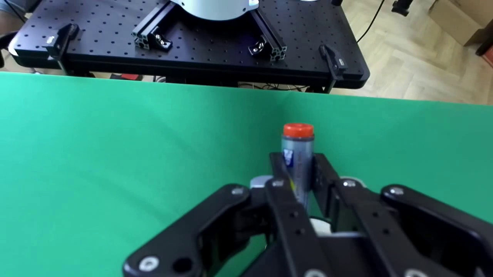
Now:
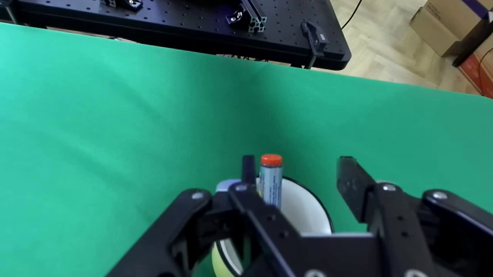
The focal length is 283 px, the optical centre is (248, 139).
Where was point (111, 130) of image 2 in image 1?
[158, 171]
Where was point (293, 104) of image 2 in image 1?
[317, 131]
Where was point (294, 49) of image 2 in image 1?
[314, 74]
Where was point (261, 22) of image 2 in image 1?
[282, 51]
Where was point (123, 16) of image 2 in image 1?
[156, 58]
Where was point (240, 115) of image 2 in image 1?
[269, 147]
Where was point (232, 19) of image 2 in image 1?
[254, 50]
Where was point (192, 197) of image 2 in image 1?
on the gripper
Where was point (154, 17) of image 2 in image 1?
[184, 55]
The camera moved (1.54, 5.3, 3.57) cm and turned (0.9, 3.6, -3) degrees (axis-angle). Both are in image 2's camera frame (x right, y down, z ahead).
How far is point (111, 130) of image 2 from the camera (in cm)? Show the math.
In image 1: (158, 171)
Lens distortion: small
Without the rotation = (158, 171) rotated by (-0.9, -3.6, 3) degrees = (136, 171)
Disparity in y = 171 - 130 = 41 px
Pixels from centre = 171 - 139 = 32 px
Depth = (focal length * move down - pixels from centre * move ahead) / disparity = (283 * 5.3 - 32 * 3.57) / 41 = (1499.9 - 114.24) / 41 = 1385.66 / 41 = 33.8 cm
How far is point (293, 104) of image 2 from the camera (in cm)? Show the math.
In image 1: (317, 131)
Lens distortion: small
Without the rotation = (317, 131) rotated by (-0.9, -3.6, 3) degrees = (299, 139)
Disparity in y = 139 - 104 = 35 px
Pixels from centre = 139 - 139 = 0 px
Depth = (focal length * move down - pixels from centre * move ahead) / disparity = (283 * 5.3 - 0 * 3.57) / 35 = (1499.9 - 0) / 35 = 1499.9 / 35 = 42.9 cm
